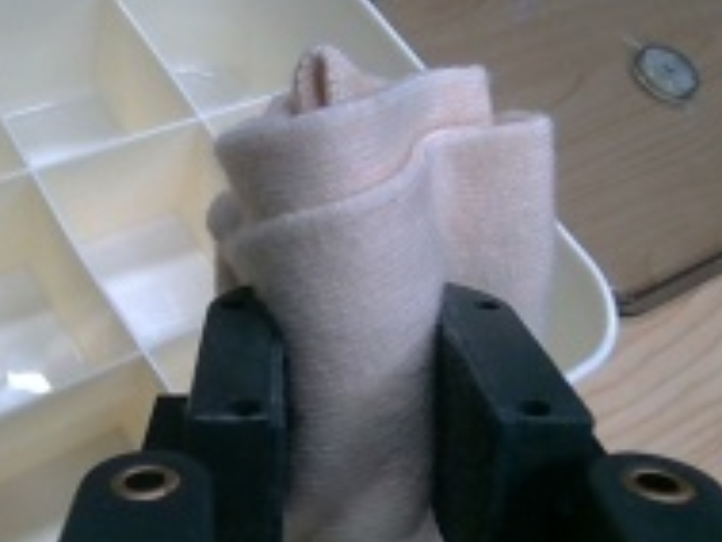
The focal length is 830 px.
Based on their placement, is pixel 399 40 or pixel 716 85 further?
pixel 716 85

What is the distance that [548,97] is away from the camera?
0.41 metres

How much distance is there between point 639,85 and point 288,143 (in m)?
0.39

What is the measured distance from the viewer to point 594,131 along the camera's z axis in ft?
1.33

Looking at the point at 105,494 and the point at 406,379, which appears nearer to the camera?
the point at 105,494

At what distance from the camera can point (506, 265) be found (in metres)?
0.12

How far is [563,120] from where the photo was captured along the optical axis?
403 millimetres

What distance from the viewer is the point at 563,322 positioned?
0.24 m

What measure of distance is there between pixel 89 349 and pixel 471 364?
0.587 ft

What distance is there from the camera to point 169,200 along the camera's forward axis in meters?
0.28

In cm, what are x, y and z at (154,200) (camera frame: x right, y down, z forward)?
(-7.0, -2.4, 27.6)

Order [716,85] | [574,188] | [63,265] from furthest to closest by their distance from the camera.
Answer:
[716,85]
[574,188]
[63,265]

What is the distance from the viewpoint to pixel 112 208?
0.869 feet

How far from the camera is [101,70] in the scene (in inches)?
11.60

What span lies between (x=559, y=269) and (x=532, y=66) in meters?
0.20

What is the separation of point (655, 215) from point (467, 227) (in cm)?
30.5

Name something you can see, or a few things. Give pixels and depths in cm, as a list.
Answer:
- rolled cloth (372,349): 9.1 cm

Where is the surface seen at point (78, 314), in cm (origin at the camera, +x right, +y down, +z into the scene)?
(-8.2, 1.3, 23.4)
